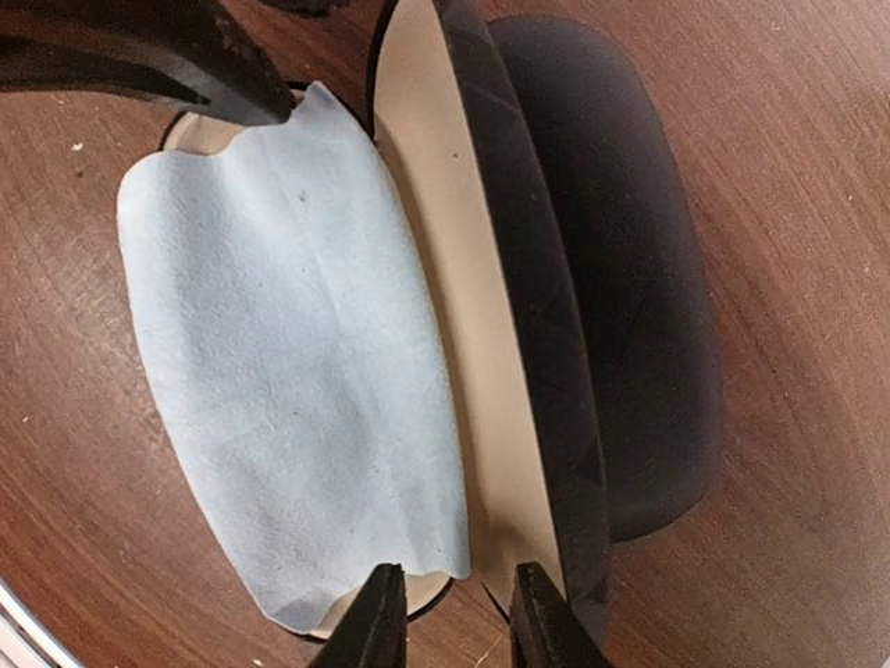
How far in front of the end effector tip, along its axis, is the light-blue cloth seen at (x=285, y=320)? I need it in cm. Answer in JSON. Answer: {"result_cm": 4.4}
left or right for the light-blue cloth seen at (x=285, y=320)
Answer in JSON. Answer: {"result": "left"}
